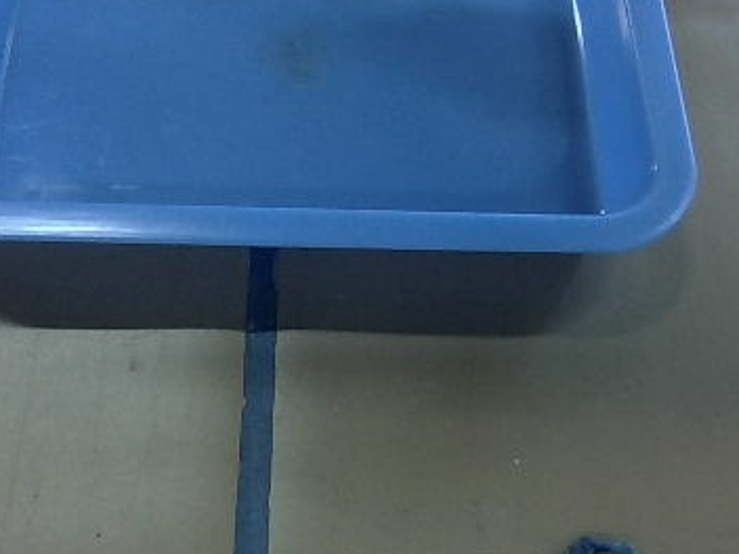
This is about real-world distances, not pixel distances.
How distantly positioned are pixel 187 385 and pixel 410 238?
0.084 metres

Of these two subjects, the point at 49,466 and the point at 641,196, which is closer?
the point at 49,466

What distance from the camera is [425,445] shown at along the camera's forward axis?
0.995ft

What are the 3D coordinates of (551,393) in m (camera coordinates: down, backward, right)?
(0.038, -0.316, 0.059)

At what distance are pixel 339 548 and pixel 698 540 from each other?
0.110 m

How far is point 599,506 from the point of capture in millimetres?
298

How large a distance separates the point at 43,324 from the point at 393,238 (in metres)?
0.116

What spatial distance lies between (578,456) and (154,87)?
0.658ft

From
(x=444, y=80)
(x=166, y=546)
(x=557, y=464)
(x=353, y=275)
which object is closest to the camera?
(x=166, y=546)

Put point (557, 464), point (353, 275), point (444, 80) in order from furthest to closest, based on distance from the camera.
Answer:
point (444, 80), point (353, 275), point (557, 464)

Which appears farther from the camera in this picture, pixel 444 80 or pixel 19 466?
pixel 444 80

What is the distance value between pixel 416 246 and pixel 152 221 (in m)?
0.081

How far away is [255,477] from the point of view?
0.294 m

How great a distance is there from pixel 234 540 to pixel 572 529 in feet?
0.336

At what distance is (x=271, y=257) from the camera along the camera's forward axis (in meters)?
0.333

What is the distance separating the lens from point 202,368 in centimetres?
31.0

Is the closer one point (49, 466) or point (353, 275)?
point (49, 466)

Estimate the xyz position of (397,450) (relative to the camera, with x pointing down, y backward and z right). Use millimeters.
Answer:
(54, -302, 9)

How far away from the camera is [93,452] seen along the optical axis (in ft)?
0.963

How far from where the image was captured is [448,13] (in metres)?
0.392

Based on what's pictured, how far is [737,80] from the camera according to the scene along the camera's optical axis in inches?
15.33

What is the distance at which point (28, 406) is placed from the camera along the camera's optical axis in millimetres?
299

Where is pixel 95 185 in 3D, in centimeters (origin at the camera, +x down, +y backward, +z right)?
(-3.1, -34.0, -9.5)
